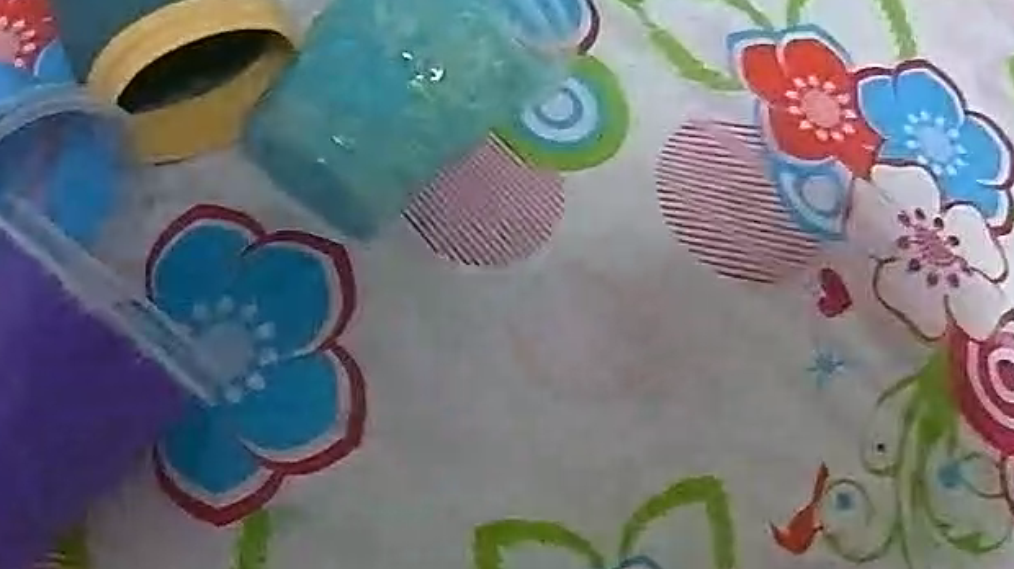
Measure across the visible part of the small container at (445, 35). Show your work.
Real size: about 5.8 cm
Edge pixels: (320, 18), (486, 135)
Size in the image = sqrt((486 - 320)^2 + (135 - 18)^2) = 203 px
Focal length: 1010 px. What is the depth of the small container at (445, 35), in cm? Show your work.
Depth = focal length * real size / size in the image = 1010 * 5.8 / 203 = 28.9 cm
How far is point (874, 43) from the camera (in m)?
0.37
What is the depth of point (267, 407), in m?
0.28
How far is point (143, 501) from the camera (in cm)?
27.1
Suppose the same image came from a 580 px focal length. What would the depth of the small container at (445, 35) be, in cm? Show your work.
Depth = focal length * real size / size in the image = 580 * 5.8 / 203 = 16.6 cm
